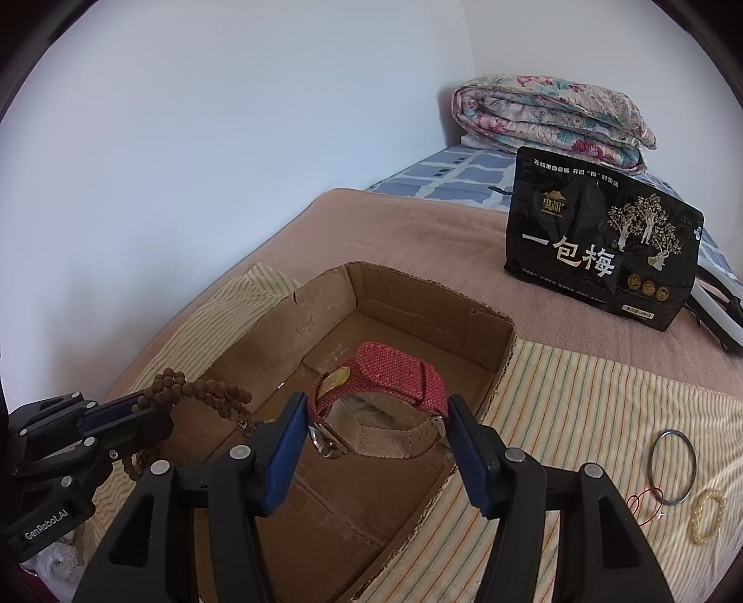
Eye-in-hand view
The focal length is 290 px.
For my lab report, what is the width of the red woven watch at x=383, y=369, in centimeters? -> roughly 5.2 cm
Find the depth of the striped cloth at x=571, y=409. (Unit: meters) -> roughly 0.182 m
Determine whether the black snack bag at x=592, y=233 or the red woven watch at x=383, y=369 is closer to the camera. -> the red woven watch
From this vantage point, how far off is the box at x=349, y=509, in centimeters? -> roughly 16.2 cm
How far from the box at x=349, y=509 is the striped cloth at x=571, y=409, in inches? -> roughly 7.3 in
